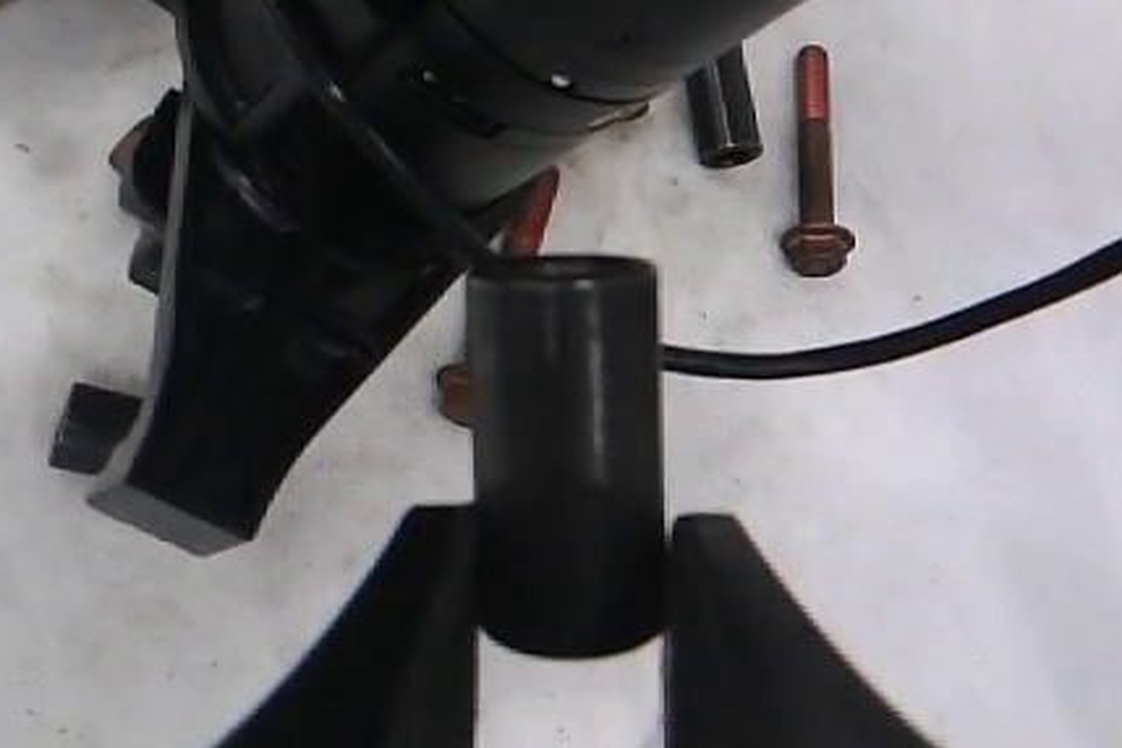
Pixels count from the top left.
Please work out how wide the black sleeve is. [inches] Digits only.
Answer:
0.7
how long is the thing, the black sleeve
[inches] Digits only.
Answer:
1.4
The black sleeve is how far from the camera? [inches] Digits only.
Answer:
4.5
